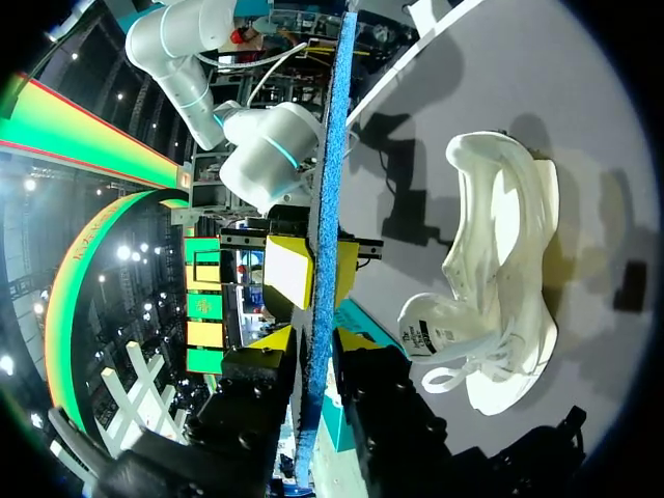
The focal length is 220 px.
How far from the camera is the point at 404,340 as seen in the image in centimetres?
13.5

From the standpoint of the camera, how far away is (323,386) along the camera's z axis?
7.6 centimetres

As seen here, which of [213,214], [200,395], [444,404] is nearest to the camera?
[444,404]

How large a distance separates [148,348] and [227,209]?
557.2 cm

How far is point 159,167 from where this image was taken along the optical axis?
168.47 inches

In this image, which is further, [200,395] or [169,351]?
[200,395]

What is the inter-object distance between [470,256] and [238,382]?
0.669 feet

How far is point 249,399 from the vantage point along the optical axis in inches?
2.37

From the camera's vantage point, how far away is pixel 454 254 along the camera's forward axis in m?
0.171

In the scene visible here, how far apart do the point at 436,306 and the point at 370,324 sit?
0.395 meters

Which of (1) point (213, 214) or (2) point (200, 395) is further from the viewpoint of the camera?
(2) point (200, 395)

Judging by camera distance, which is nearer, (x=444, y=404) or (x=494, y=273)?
(x=494, y=273)

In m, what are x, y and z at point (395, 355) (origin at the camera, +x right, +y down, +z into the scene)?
(0.030, 0.045, 0.082)

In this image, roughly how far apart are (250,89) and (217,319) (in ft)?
21.123

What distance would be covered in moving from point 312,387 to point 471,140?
0.625 feet

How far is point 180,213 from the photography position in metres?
5.496

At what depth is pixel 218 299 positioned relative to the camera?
6.152m

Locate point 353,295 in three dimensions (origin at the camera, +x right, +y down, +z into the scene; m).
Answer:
(0.090, 0.149, 0.687)

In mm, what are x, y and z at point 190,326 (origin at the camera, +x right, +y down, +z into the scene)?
(-4357, 2522, 5844)

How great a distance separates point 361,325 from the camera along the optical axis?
20.23 inches

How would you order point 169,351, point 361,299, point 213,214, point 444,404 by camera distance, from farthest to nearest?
point 169,351 > point 213,214 > point 361,299 > point 444,404

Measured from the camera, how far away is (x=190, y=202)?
1952 millimetres

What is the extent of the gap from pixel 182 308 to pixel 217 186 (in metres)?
5.836
